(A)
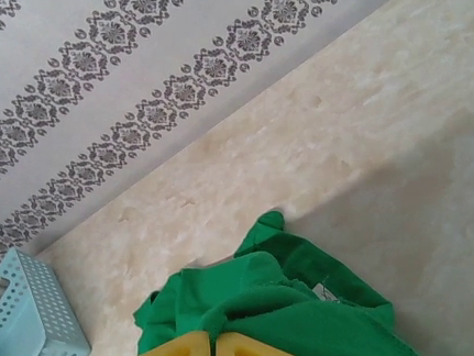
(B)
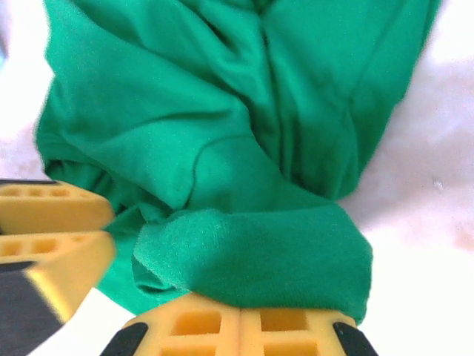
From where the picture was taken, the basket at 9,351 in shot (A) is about 76 cm away.
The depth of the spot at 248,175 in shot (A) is 56 cm.
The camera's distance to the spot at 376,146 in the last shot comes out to 17 cm.
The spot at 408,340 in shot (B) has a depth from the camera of 16 cm.
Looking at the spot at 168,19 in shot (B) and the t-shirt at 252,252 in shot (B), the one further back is the spot at 168,19 in shot (B).
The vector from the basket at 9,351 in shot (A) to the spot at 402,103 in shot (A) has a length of 77 cm.
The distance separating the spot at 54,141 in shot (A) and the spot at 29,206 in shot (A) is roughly 18 cm.
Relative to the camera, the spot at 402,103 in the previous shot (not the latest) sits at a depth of 46 cm.
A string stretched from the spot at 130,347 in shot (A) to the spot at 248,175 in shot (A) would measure 28 cm.
